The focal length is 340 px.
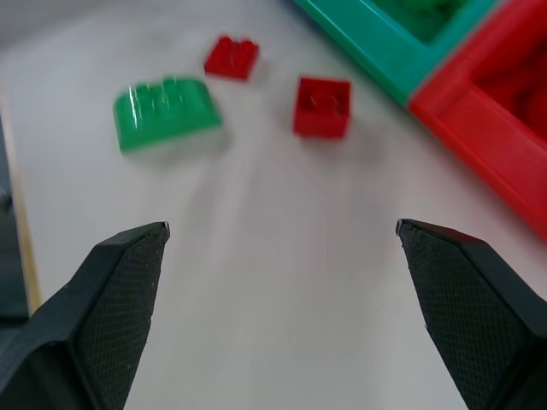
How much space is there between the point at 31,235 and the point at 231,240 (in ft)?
0.35

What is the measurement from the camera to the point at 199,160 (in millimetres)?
208

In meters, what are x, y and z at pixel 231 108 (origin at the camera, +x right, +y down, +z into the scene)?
(-0.025, -0.065, 0.227)

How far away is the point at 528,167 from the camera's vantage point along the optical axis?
0.16 m

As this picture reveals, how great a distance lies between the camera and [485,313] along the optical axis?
0.215 feet

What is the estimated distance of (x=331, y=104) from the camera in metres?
0.20

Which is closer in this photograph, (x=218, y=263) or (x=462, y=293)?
(x=462, y=293)

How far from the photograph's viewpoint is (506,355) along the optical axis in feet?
0.20

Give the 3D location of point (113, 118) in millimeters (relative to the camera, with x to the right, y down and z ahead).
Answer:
(-101, -56, 219)

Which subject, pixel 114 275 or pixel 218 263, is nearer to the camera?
pixel 114 275

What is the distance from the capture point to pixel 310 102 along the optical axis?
0.21 metres

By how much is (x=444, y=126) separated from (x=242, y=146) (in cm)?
11.7

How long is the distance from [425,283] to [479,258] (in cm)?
2.2

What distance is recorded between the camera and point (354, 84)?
23.2cm

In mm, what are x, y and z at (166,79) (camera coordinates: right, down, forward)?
(-65, -79, 213)

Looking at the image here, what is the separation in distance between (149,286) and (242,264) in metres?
0.09

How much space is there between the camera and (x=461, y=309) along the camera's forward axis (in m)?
0.07

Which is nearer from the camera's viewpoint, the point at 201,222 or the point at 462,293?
the point at 462,293

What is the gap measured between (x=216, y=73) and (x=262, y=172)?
86 mm

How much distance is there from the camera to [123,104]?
0.21 metres

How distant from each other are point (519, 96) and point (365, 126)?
89 mm
